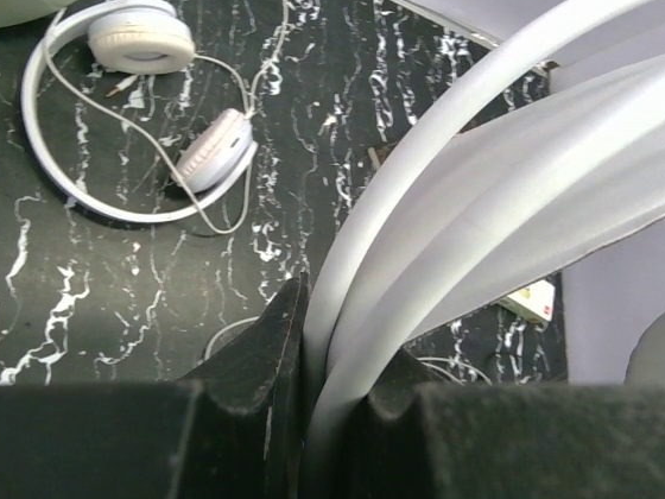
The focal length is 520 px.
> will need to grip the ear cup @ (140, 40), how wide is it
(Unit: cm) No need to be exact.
I'd estimate 9 cm.
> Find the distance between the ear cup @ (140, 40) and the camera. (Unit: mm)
Close to 436 mm.
